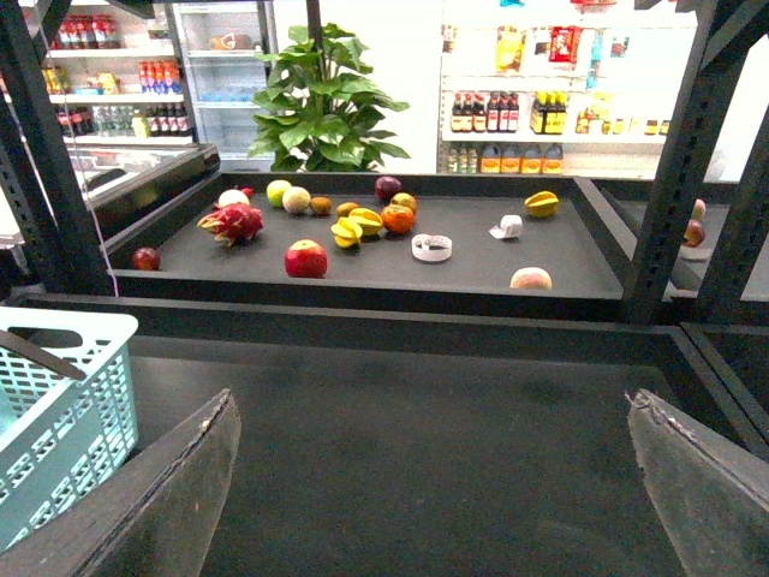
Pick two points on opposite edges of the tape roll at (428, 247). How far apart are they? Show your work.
True size ~ 9.3 cm
Opposite edges: (412, 248), (451, 248)
Apparent size = 451 - 412 = 39 px
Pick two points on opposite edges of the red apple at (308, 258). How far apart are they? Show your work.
True size ~ 8.9 cm
Opposite edges: (285, 258), (326, 258)
Apparent size = 326 - 285 = 41 px
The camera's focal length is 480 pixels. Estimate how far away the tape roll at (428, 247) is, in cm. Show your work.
Depth = focal length * true size / apparent size = 480 * 9.3 / 39 = 114.5 cm
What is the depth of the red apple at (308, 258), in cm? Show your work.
Depth = focal length * true size / apparent size = 480 * 8.9 / 41 = 104.2 cm
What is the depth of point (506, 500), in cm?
58.1
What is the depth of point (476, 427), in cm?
68.0
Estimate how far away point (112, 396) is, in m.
0.55
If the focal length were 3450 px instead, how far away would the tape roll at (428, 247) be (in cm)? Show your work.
Depth = focal length * true size / apparent size = 3450 * 9.3 / 39 = 822.7 cm
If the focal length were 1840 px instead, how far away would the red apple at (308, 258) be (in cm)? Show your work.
Depth = focal length * true size / apparent size = 1840 * 8.9 / 41 = 399.4 cm
